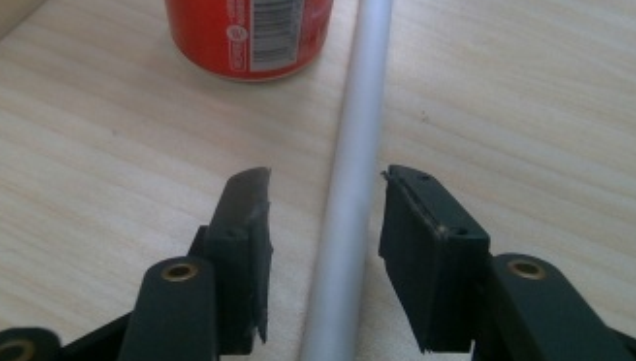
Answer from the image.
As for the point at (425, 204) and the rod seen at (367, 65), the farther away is the rod seen at (367, 65).
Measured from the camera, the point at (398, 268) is 8.8 cm away.
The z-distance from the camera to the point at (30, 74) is 13.4 cm.
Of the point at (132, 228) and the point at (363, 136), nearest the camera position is the point at (132, 228).
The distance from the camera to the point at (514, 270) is 6.9 cm.
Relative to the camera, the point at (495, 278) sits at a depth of 6.7 cm.
